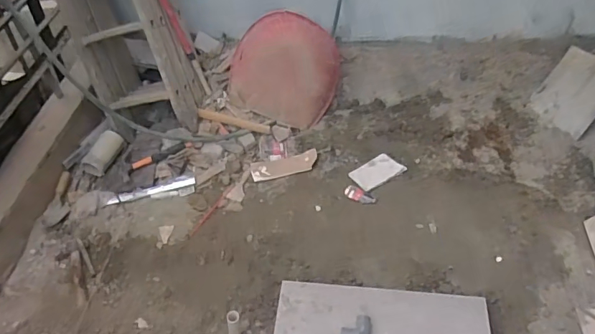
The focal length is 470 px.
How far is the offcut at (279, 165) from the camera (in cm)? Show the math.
Edge pixels: (250, 174), (317, 157)
Actual size ≈ 26.3 cm
Apparent size = √((317 - 250)² + (174 - 157)²) = 69 px
Distance from the camera = focal length · actual size / apparent size = 470 · 26.3 / 69 = 179.1 cm
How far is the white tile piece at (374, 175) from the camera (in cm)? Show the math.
Edge pixels: (348, 175), (407, 168)
Actual size ≈ 21.9 cm
Apparent size = √((407 - 348)² + (175 - 168)²) = 59 px
Distance from the camera = focal length · actual size / apparent size = 470 · 21.9 / 59 = 174.5 cm
